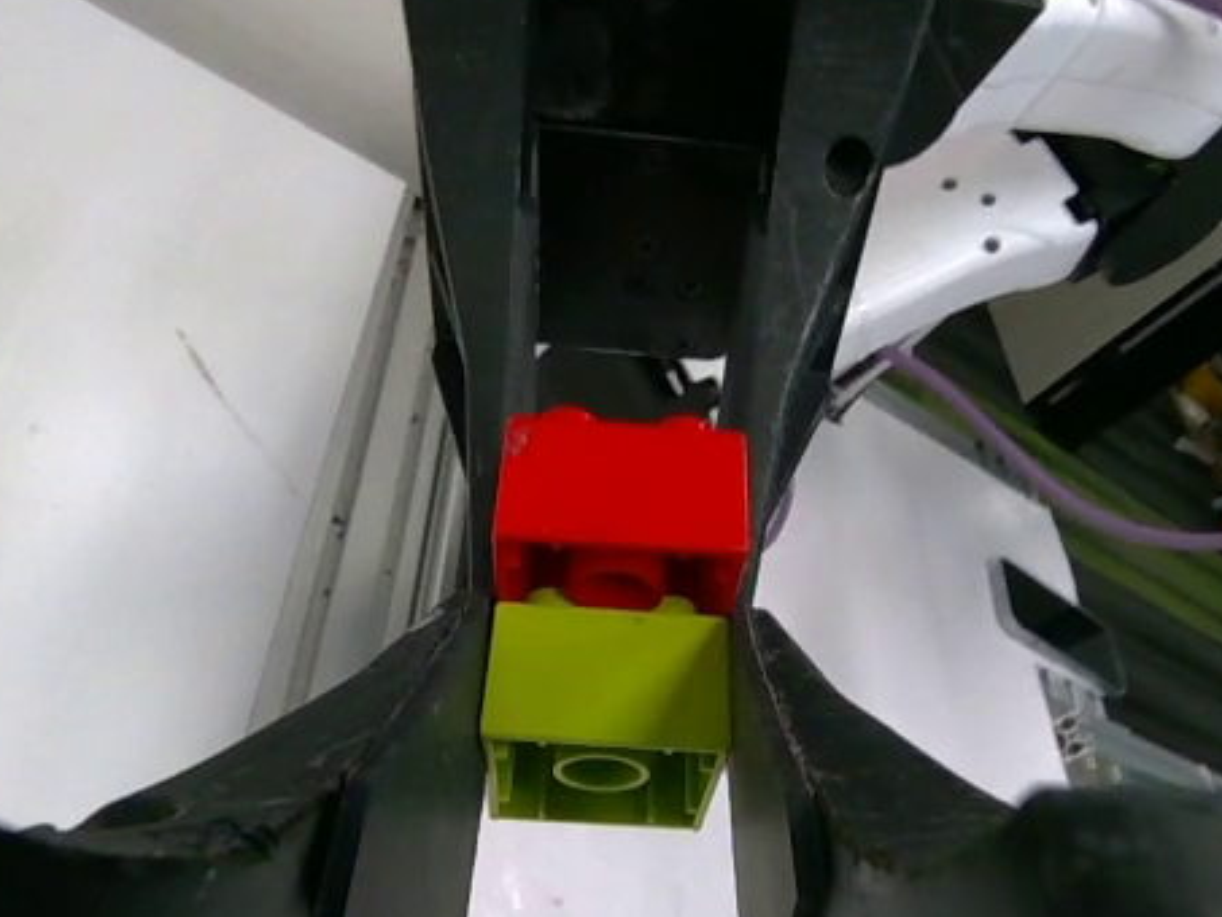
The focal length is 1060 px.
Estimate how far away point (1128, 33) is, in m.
0.351
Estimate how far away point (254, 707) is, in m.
0.432
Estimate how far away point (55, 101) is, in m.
0.544
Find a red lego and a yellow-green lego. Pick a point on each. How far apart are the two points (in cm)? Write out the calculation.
Red lego: pixel (616, 513), depth ≈ 13.4 cm
Yellow-green lego: pixel (605, 702), depth ≈ 13.4 cm
Difference across the image ≈ 2.4 cm
Depth difference = 13.4 - 13.4 = 0.0 cm
Distance = √(difference across the image² + depth difference²) = √(2.4² + 0.0²) = 2.4 cm
